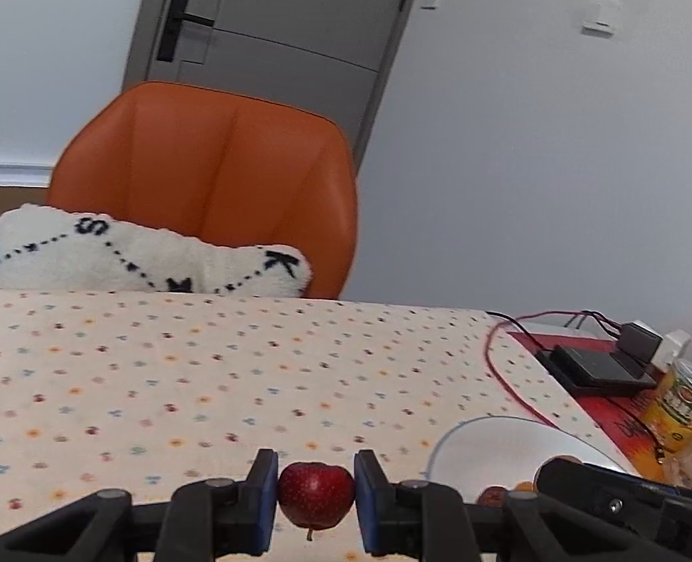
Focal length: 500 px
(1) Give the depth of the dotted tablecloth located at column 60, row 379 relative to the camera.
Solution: Approx. 283 millimeters.
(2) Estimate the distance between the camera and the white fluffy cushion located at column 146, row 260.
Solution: Approx. 630 millimeters.
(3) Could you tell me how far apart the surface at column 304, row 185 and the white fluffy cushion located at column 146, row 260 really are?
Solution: Approx. 251 millimeters.
